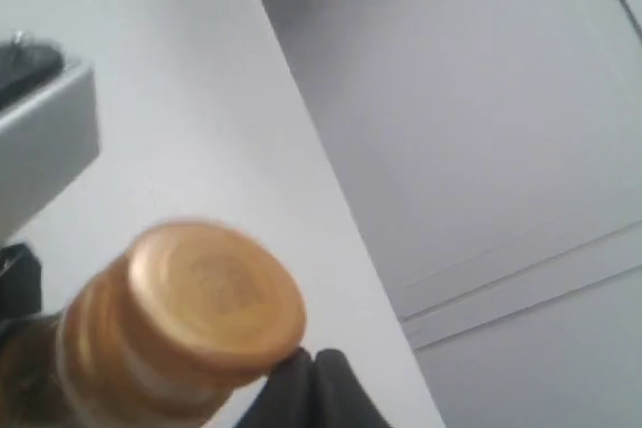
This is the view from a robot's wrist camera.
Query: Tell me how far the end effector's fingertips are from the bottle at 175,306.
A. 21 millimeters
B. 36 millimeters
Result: B
